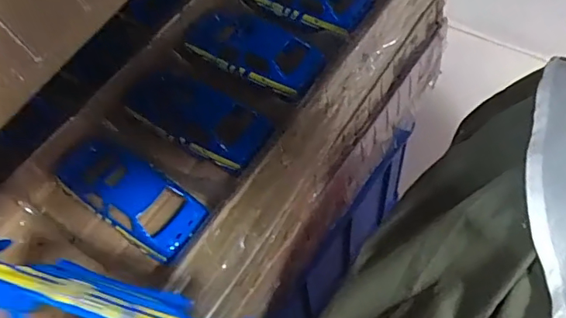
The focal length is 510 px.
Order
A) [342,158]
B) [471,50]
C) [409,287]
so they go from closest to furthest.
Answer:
[409,287] < [342,158] < [471,50]

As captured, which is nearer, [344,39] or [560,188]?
[560,188]

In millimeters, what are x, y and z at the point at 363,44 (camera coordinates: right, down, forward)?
(66, -94, 419)

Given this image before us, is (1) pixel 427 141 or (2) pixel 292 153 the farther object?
(1) pixel 427 141

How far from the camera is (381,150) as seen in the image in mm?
661

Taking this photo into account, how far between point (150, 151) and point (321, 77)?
5.78 inches

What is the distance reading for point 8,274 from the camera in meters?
0.17

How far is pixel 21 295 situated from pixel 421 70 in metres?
0.60

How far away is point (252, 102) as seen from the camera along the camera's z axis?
0.40 meters

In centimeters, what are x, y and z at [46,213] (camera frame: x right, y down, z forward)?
(-18.4, 4.3, 39.8)

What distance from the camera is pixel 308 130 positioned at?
1.294 ft

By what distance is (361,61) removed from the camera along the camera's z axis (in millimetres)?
430

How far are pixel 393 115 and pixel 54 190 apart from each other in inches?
16.16

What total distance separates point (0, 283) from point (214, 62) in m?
0.30

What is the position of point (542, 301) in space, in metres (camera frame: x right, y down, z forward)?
(0.130, 0.071, 0.256)

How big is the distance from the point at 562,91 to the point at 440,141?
3.191 ft

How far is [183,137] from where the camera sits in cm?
39.4

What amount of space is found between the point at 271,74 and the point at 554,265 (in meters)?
0.25

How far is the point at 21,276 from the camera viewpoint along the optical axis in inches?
6.82

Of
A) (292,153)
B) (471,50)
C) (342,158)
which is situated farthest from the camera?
(471,50)

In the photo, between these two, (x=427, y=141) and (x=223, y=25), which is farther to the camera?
(x=427, y=141)

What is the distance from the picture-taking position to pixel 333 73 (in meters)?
0.39

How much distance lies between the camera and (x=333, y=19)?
0.45 m
